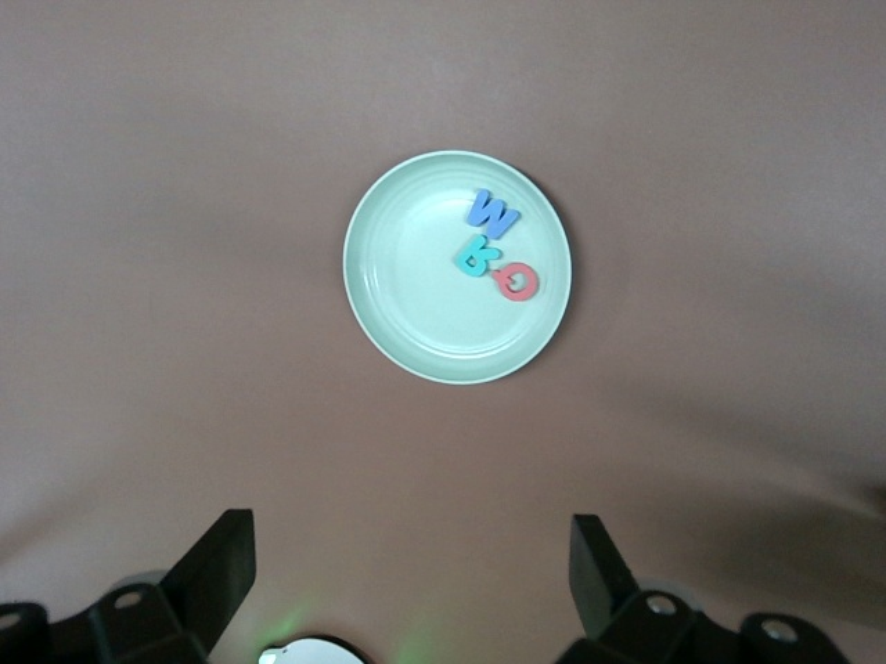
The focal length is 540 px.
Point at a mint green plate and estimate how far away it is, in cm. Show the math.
Location: (445, 324)
Endpoints: (457, 151), (457, 383)
Apparent span = 383 - 151 = 232 px
True span ~ 19.8 cm
Distance = focal length * true span / apparent span = 540 * 19.8 / 232 = 46.1 cm
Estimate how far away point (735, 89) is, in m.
0.385
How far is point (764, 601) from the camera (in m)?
0.485
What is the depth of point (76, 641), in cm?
9.9
